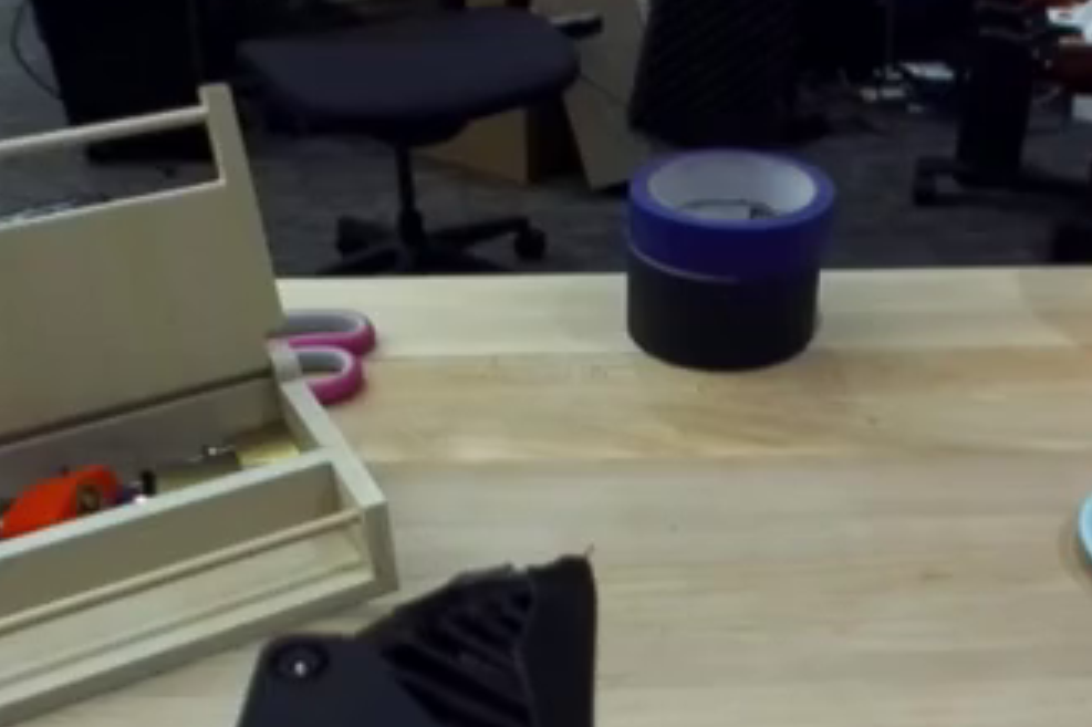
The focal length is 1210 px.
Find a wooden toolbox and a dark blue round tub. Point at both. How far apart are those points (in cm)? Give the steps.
Wooden toolbox: pixel (44, 469), depth ≈ 46.9 cm
Dark blue round tub: pixel (728, 253), depth ≈ 54.1 cm
Difference in the image plane ≈ 29.0 cm
Depth difference = 54.1 − 46.9 = 7.2 cm
Distance = √(difference in the image plane² + depth difference²) = √(29.0² + 7.2²) = 29.9 cm
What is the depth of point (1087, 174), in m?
2.88
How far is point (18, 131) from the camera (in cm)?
336.9
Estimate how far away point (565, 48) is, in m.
2.04
